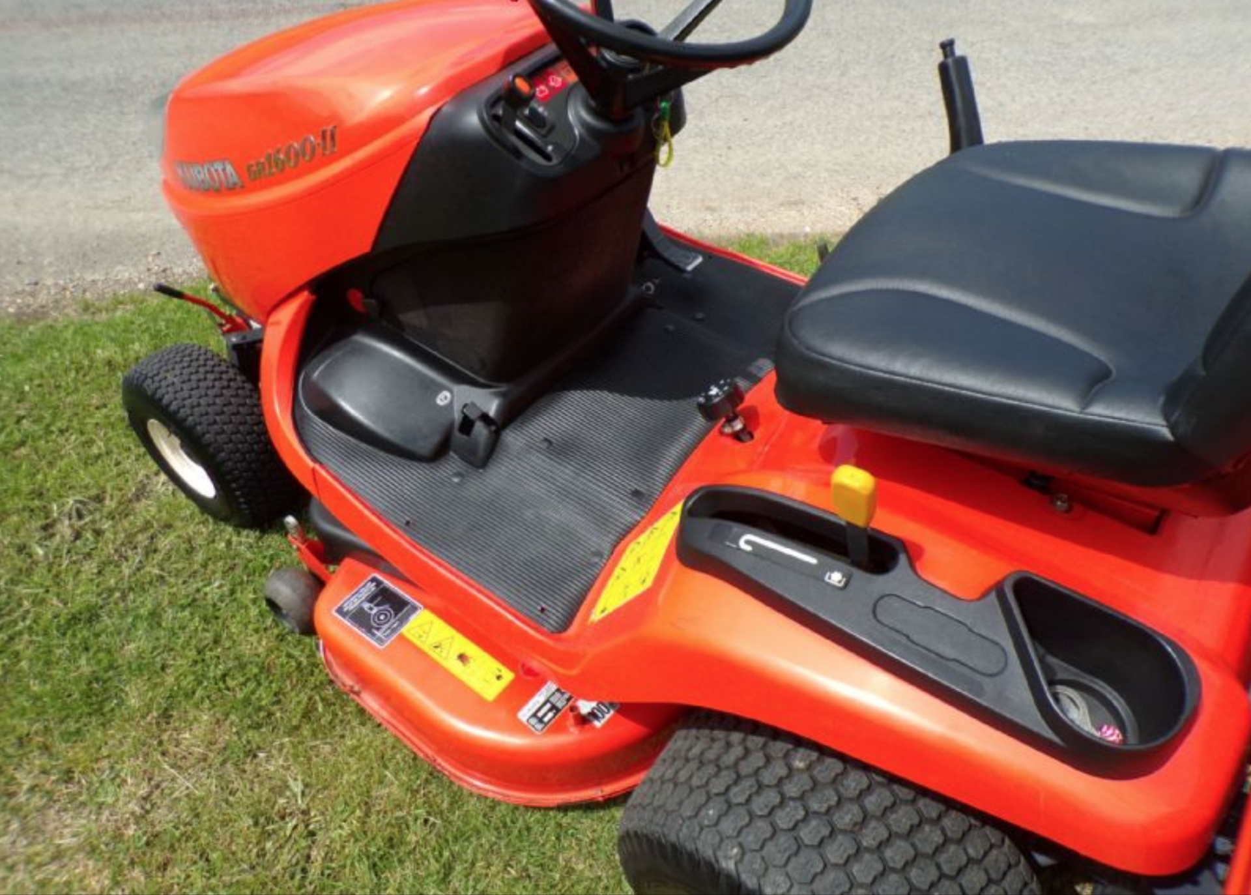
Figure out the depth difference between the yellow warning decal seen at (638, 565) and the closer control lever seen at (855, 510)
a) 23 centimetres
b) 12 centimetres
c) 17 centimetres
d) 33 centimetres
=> a)
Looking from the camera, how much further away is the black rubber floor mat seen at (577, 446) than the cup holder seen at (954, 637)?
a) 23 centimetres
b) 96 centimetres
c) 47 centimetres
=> c)
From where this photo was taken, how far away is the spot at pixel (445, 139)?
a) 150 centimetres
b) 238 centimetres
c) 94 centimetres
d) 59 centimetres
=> a)
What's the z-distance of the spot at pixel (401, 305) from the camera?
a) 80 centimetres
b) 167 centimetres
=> b)
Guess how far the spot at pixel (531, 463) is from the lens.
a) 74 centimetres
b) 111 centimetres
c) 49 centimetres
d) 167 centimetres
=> d)
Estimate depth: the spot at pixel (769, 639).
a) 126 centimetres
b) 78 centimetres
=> a)
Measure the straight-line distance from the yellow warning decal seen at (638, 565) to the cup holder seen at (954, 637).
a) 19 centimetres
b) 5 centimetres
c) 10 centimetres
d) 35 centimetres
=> d)
